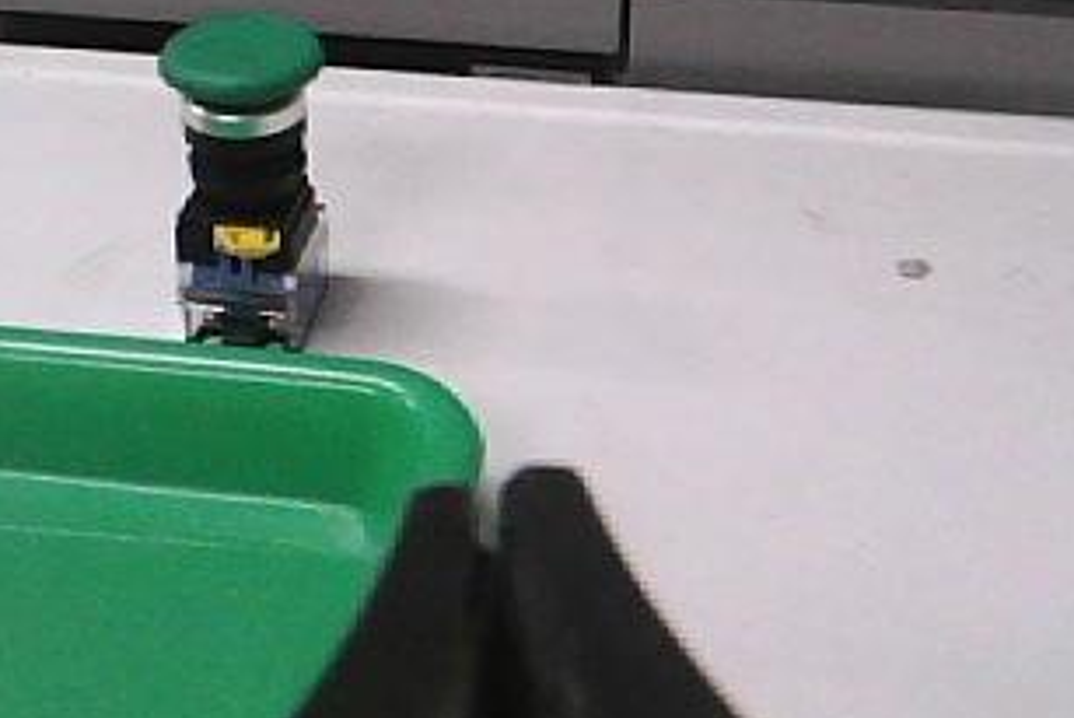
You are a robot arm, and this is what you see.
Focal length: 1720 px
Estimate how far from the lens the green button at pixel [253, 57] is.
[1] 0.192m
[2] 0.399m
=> 2
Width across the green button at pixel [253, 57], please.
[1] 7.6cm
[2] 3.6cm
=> 2
